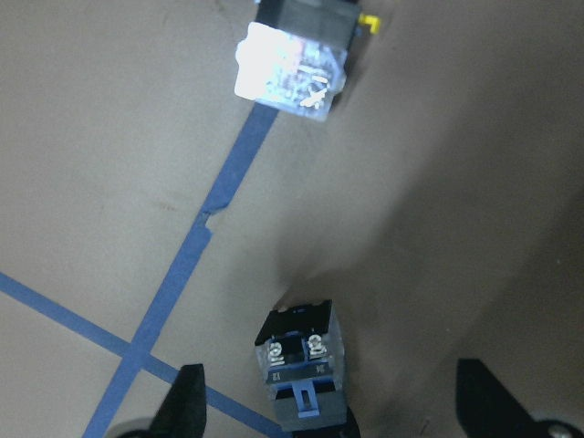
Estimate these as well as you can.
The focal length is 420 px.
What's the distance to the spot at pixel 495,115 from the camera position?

about 161 mm

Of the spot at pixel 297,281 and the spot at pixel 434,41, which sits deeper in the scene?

the spot at pixel 297,281

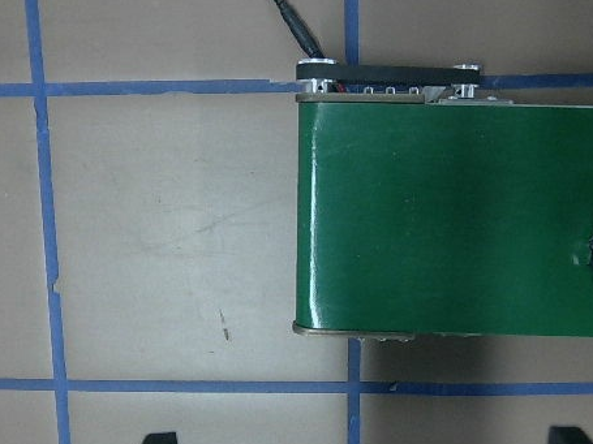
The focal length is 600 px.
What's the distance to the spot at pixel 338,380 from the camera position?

about 484 mm

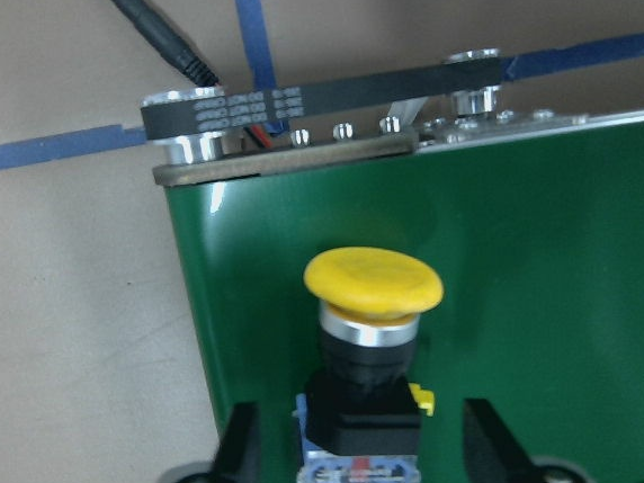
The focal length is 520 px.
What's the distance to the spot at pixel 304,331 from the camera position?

about 171 mm

